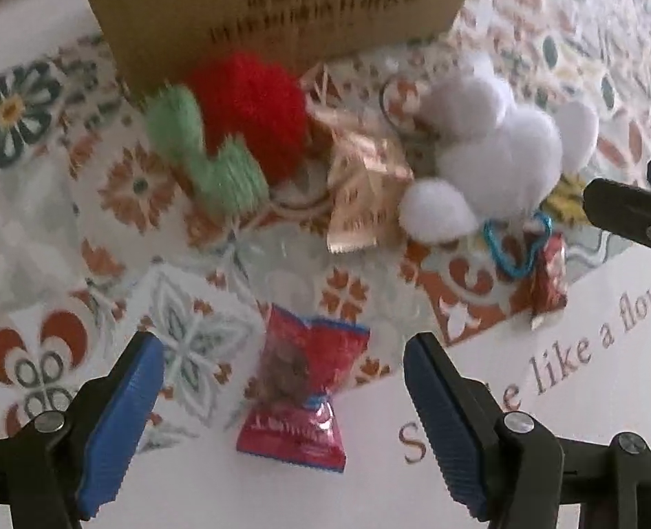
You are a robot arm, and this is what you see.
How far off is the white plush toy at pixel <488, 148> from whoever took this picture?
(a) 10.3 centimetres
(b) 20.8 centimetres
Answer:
b
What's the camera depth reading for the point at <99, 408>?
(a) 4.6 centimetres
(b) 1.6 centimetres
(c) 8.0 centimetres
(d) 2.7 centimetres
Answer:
c
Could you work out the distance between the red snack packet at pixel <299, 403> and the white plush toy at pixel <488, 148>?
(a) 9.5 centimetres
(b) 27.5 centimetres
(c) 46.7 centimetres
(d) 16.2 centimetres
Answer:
d
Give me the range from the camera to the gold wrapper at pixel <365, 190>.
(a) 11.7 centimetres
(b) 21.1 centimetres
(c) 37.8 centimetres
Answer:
b
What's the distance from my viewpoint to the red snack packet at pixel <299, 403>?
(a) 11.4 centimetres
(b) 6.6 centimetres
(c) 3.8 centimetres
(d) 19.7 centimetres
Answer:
d
